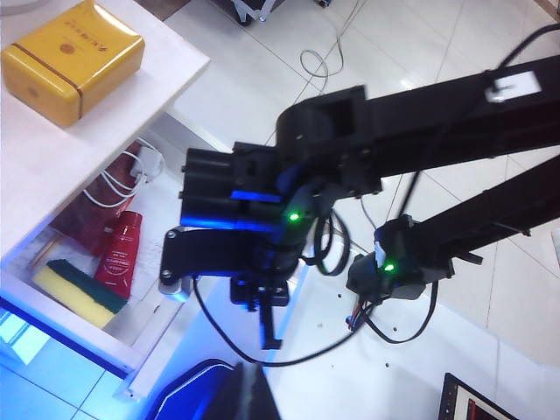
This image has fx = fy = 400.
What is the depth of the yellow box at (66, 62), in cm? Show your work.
True span ≈ 14.4 cm
Opposite edges: (21, 101), (118, 19)
Apparent span = √((118 − 21)² + (101 − 19)²) = 127 px
Depth = focal length × true span / apparent span = 400 × 14.4 / 127 = 45.4 cm
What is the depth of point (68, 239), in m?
0.563
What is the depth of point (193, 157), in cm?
28.4
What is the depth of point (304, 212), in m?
0.280
